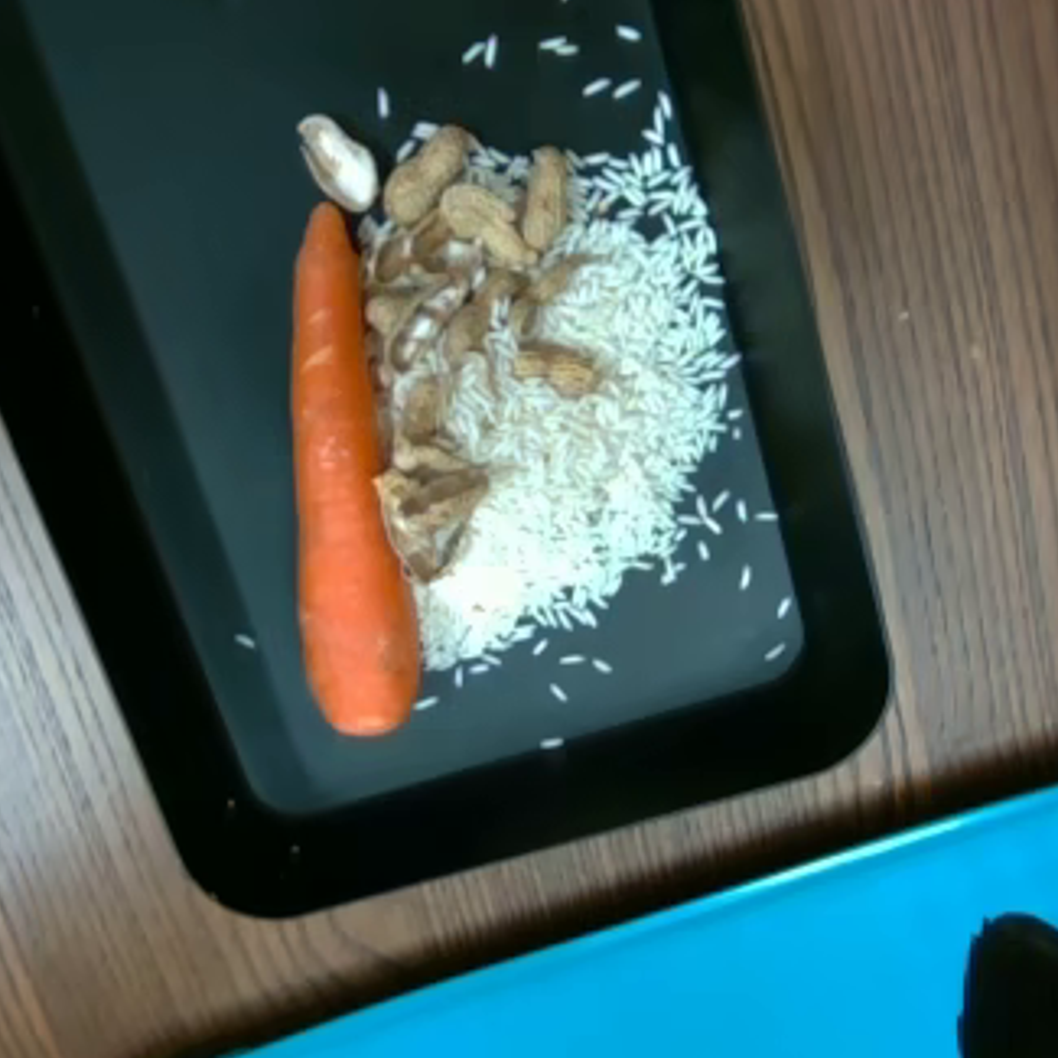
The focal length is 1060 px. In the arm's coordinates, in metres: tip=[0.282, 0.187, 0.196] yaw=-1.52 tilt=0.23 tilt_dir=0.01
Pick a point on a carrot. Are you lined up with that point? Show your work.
Carrot: at (356, 613)
Going straight down, the gripper lands at: (458, 558)
Offset right in the image ≈ -0.025 m
Offset up in the image ≈ -0.014 m
Image right, in the arm's axes = (cos(yaw), sin(yaw)) = (cos(-1.52), sin(-1.52)) = (0.051, -0.999)
Image up, in the arm's axes = (-sin(yaw), cos(yaw)) = (0.999, 0.051)
Move = offset right × image right + offset up × image up = -0.025 × (0.051, -0.999) + (-0.014) × (0.999, 0.051) = (-0.015, 0.024) m
Goal = tip + move = (0.282, 0.187) + (-0.015, 0.024) = (0.267, 0.211) m
Length of the move = √((-0.015)² + 0.024²) = 0.028 m
Lined up (within 0.02 m)? 0.028 ≥ 0.02, so no
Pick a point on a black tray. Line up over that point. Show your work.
Black tray: at (89, 112)
Going straight down, the gripper lands at: (458, 558)
Offset right in the image ≈ -0.095 m
Offset up in the image ≈ 0.110 m
Image right, in the arm's axes = (cos(yaw), sin(yaw)) = (cos(-1.52), sin(-1.52)) = (0.051, -0.999)
Image up, in the arm's axes = (-sin(yaw), cos(yaw)) = (0.999, 0.051)
Move = offset right × image right + offset up × image up = -0.095 × (0.051, -0.999) + 0.110 × (0.999, 0.051) = (0.105, 0.101) m
Goal = tip + move = (0.282, 0.187) + (0.105, 0.101) = (0.387, 0.288) m
Length of the move = √(0.105² + 0.101²) = 0.146 m
Lined up already (within 0.02 m)? 0.146 ≥ 0.02, so no
